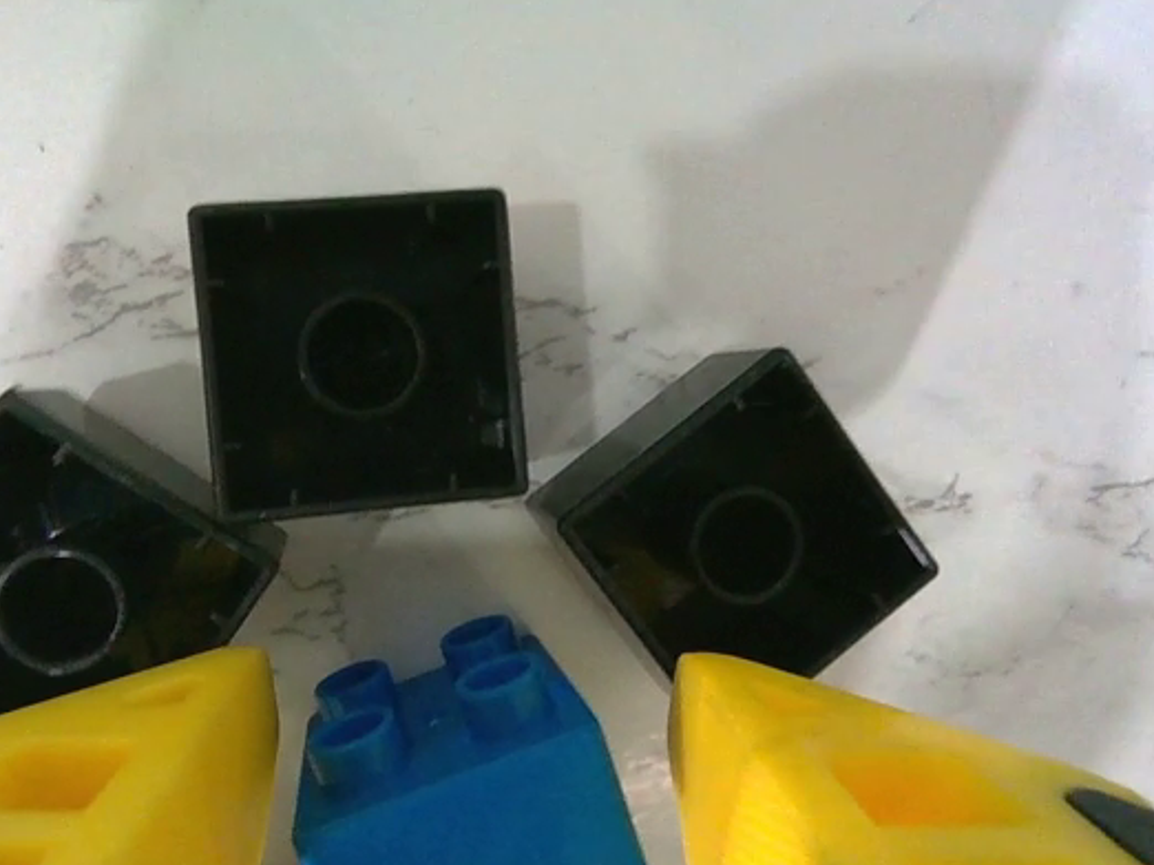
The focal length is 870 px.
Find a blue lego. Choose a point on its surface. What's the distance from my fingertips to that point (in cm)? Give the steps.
Where the fingertips would meet: at (474, 695), depth: about 9.5 cm
Blue lego: at (469, 795), depth: about 8.2 cm
Ahead = object depth - fingertip depth = 8.2 - 9.5 = -1.3 cm
Right of the fingertips: about -0.1 cm
Down from the fingertips: about 0.6 cm
Distance = sqrt(ahead^2 + right^2 + down^2) = sqrt((-1.3)^2 + (-0.1)^2 + 0.6^2) = 1.4 cm
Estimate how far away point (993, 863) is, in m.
0.057
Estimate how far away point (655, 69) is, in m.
0.113
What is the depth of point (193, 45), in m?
0.106
